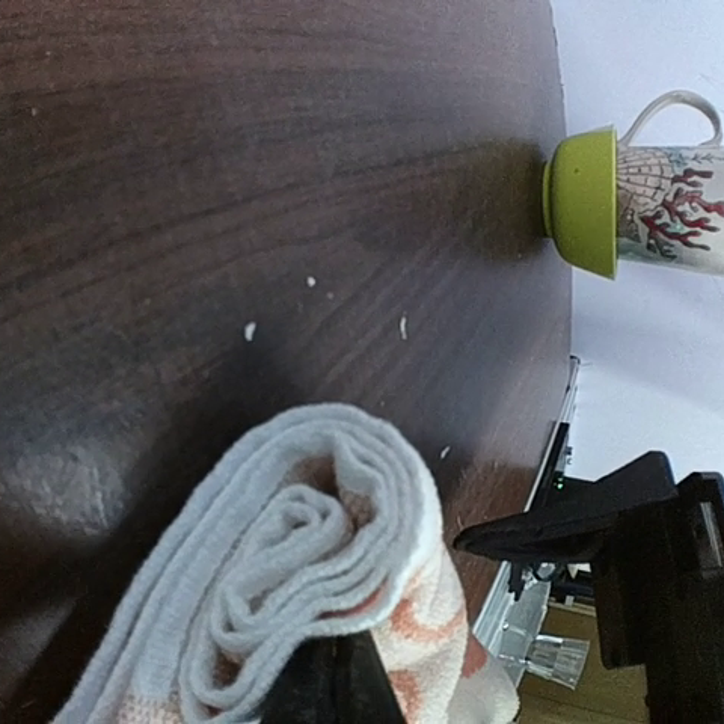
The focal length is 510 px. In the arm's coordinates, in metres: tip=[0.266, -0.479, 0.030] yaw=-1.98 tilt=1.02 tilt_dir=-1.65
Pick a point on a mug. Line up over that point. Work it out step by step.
Mug: pixel (685, 208)
Going straight down, the gripper lands at: (249, 605)
Error right in the image: about 0.269 m
Error up in the image: about 0.133 m
Image right, in the arm's axes = (cos(yaw), sin(yaw)) = (cos(-1.98), sin(-1.98)) = (-0.398, -0.917)
Image up, in the arm's axes = (-sin(yaw), cos(yaw)) = (0.917, -0.398)
Move = error right * image right + error up * image up = 0.269 * (-0.398, -0.917) + 0.133 * (0.917, -0.398) = (0.015, -0.300) m
Target = tip + move = (0.266, -0.479) + (0.015, -0.300) = (0.281, -0.779) m
Distance to move = sqrt(0.015^2 + (-0.300)^2) = 0.300 m
Lined up before the move (within 0.02 m)? 0.300 >= 0.02, so no
